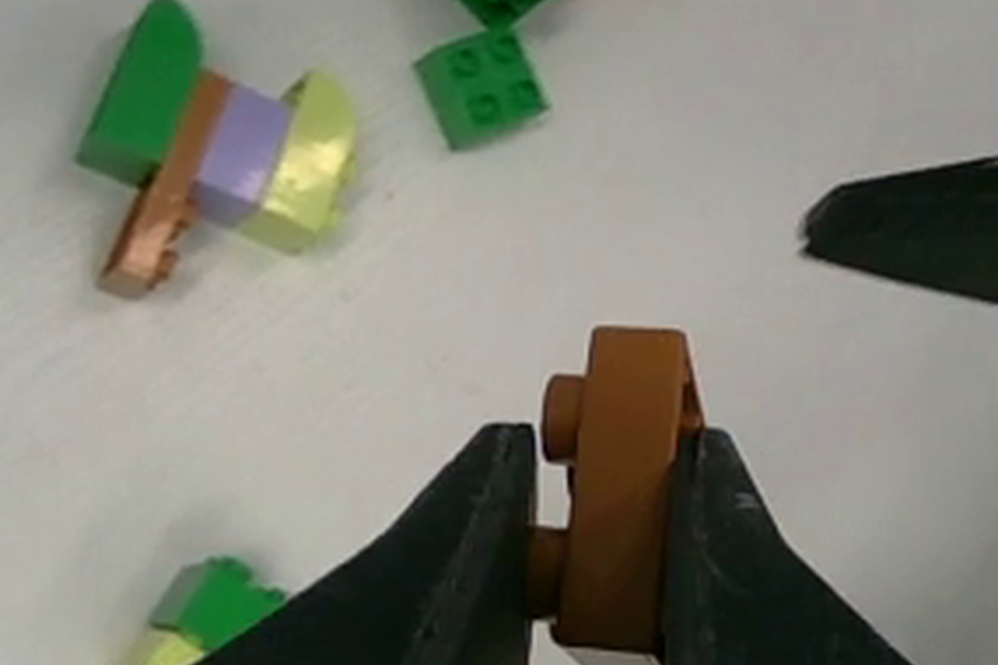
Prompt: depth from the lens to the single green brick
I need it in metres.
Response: 0.441 metres

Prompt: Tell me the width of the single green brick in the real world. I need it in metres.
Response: 0.034 metres

